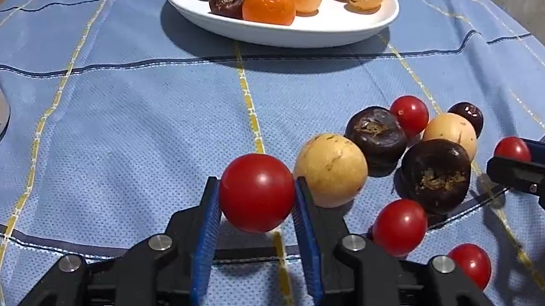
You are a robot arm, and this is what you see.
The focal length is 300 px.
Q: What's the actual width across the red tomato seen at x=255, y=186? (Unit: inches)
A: roughly 1 inch
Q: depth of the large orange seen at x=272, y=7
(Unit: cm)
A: Close to 24 centimeters.
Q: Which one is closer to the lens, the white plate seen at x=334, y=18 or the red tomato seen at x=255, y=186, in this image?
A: The red tomato sits closer.
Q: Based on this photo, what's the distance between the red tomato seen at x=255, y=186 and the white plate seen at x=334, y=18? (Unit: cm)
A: Looks like 25 centimeters.
